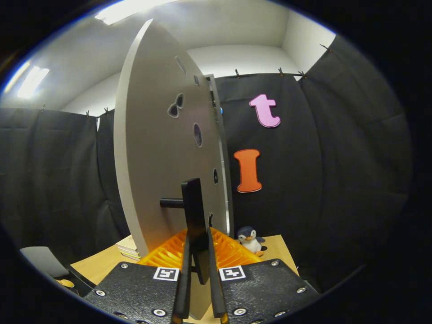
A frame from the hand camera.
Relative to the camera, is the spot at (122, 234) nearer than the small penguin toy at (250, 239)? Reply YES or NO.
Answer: NO
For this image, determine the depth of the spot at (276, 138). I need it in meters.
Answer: It's about 0.928 m away.
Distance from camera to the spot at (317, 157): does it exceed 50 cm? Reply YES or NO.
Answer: YES
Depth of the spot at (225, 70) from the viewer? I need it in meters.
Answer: Somewhere near 1.063 m.
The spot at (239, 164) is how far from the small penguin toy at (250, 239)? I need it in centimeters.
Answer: About 54.4 cm.
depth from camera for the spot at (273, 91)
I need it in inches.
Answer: Approximately 36.7 in.
